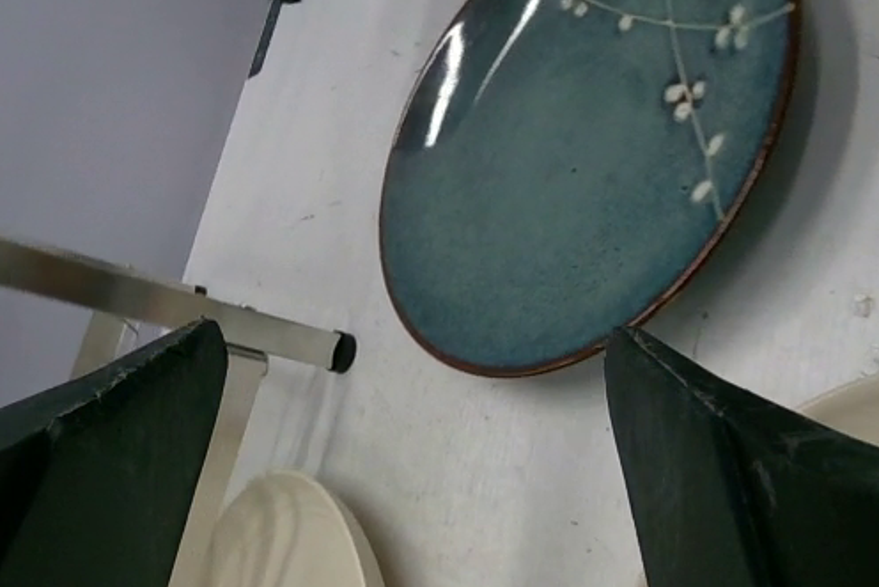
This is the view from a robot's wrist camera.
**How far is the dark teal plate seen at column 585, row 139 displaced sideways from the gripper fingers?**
2.6 in right

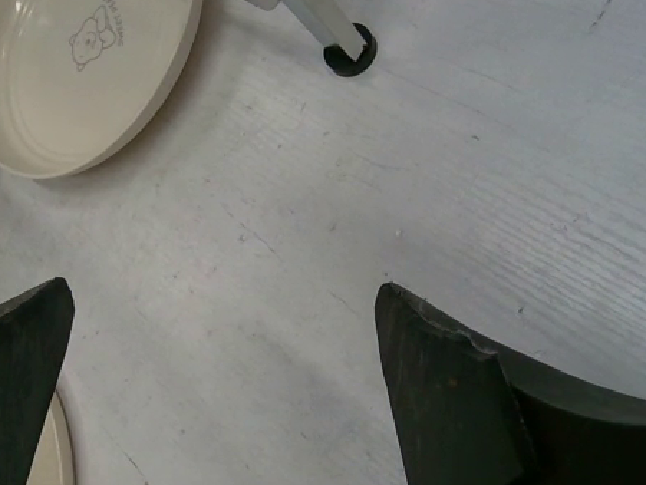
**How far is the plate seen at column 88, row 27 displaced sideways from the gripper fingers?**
3.8 in left

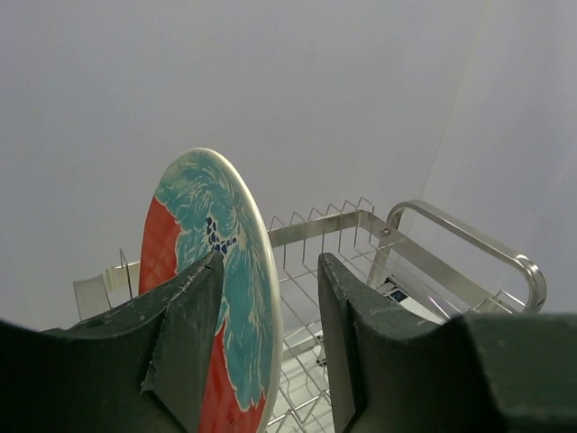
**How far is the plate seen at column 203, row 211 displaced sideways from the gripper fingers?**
2.1 in left

